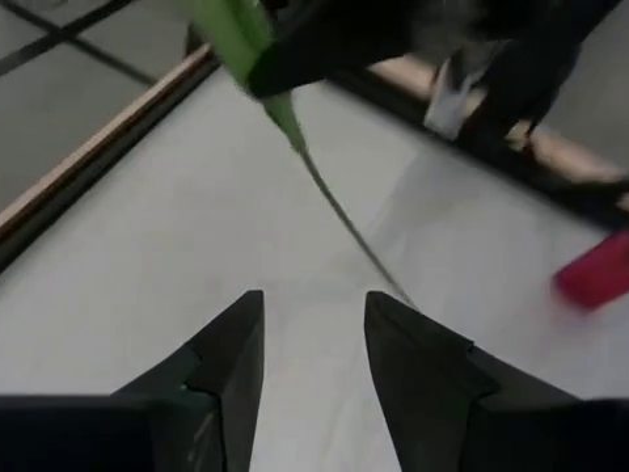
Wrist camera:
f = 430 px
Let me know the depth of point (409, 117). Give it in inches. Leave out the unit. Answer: 24.7
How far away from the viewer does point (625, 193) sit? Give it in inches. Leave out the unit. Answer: 23.6
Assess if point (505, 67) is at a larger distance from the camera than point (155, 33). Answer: Nope
